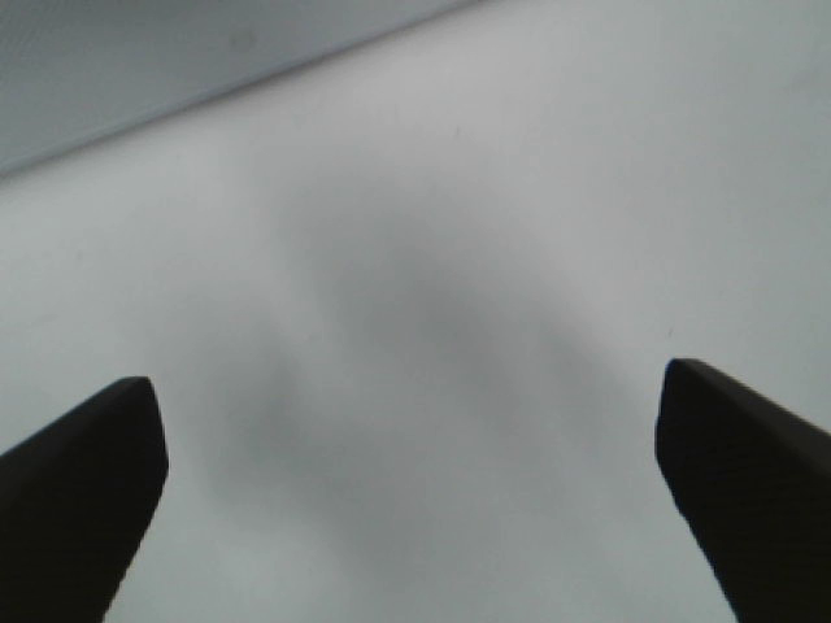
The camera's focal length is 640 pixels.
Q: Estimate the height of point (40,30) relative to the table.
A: about 2.6 inches
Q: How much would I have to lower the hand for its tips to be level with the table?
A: about 4.4 inches
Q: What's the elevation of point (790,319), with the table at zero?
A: about 0.0 inches
